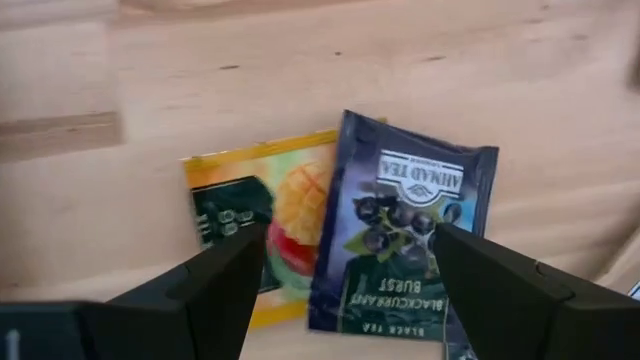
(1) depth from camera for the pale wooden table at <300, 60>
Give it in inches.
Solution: I'd say 4.9 in.
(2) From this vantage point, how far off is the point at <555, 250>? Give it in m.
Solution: Around 0.131 m.
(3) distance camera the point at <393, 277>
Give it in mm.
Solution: 119 mm.
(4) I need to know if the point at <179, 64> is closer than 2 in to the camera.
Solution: No
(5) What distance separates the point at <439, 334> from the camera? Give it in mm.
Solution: 125 mm.
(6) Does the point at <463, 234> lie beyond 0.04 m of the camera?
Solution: Yes
